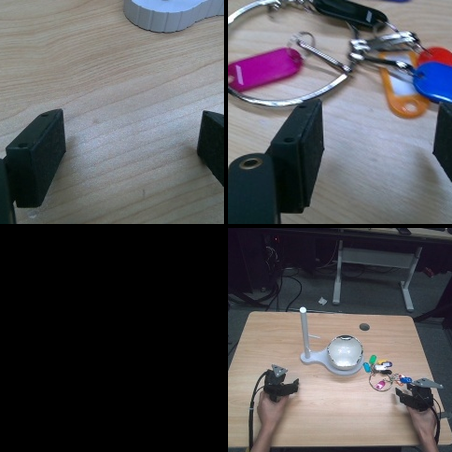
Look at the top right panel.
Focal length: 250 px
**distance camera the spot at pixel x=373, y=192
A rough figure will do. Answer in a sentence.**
Along the camera's viewing axis, the spot at pixel x=373, y=192 is 4 inches out.

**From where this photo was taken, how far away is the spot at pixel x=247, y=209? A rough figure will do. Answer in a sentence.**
The picture puts the spot at pixel x=247, y=209 at a depth of 2 inches.

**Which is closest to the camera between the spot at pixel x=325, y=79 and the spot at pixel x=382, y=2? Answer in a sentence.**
In the depth comparison of the spot at pixel x=325, y=79 and the spot at pixel x=382, y=2, the closer one is the spot at pixel x=325, y=79.

